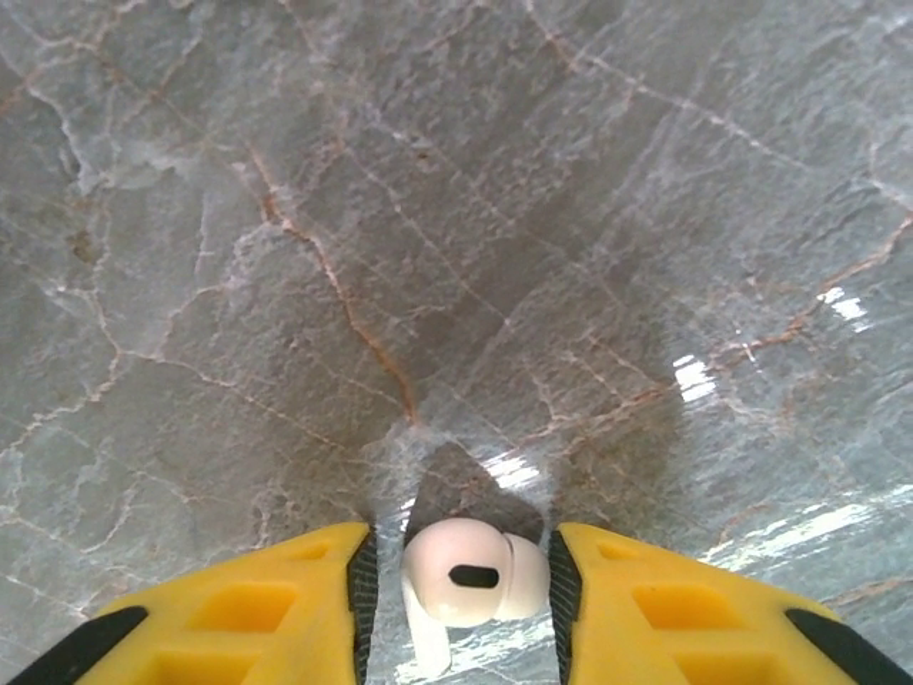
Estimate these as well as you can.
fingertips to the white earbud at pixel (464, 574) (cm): 1
